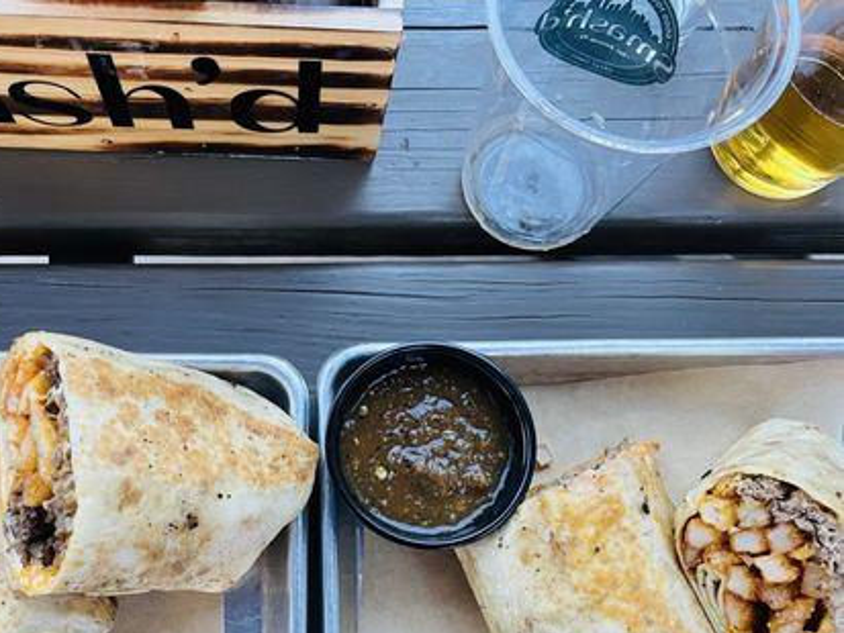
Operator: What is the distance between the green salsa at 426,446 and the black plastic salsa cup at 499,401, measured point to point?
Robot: 3.0 cm.
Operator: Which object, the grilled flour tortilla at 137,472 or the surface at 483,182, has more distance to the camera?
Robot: The surface at 483,182.
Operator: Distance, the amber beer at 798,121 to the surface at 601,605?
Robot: 19.0 cm.
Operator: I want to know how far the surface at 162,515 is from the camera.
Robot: 60.2 cm.
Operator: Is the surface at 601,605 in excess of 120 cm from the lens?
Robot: No.
